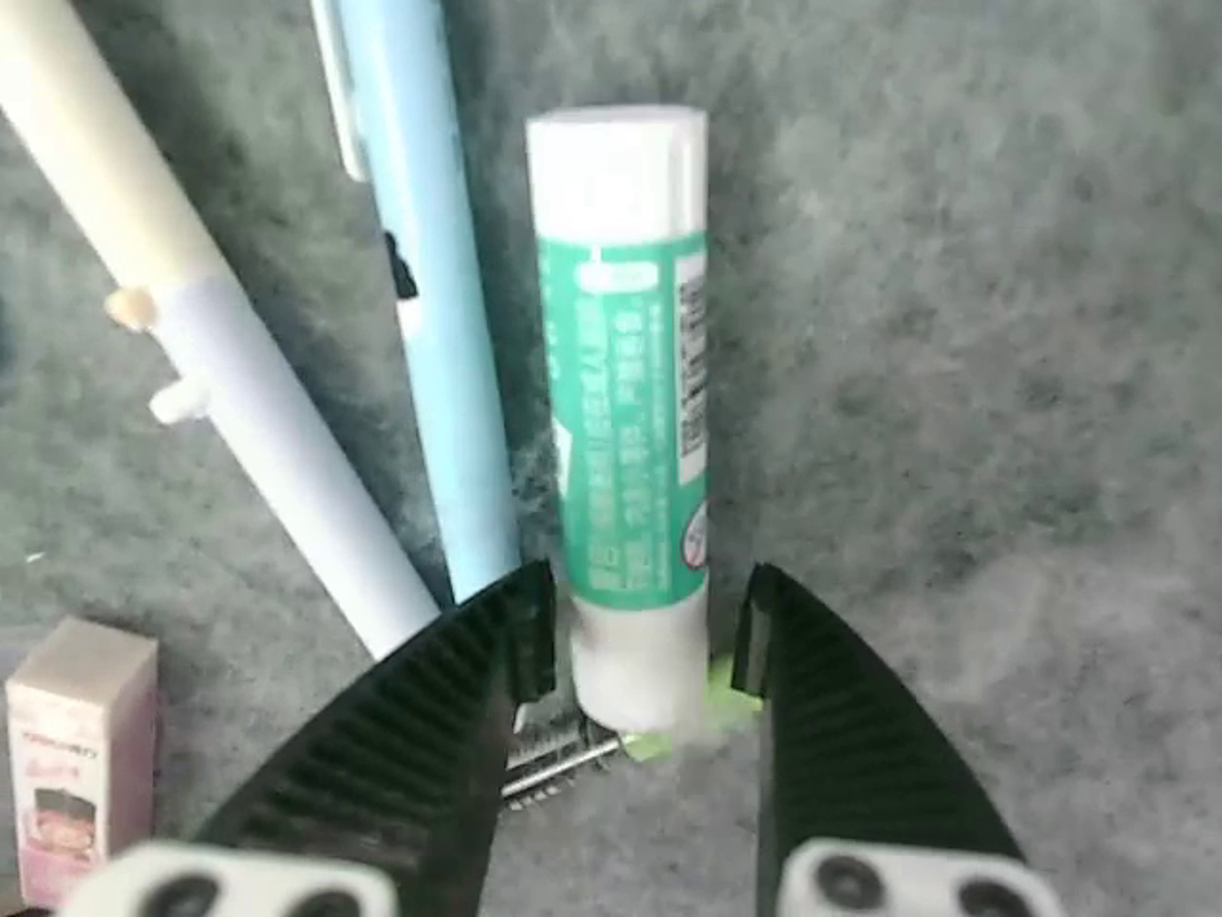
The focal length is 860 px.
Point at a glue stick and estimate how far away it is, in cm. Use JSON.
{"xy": [619, 383], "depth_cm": 10.2}
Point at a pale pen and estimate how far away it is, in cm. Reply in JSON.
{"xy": [212, 383], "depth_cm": 11.5}
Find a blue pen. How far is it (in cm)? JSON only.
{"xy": [430, 325], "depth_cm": 10.7}
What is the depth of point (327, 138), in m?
0.107
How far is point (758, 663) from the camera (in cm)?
11.5
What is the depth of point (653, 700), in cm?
12.6
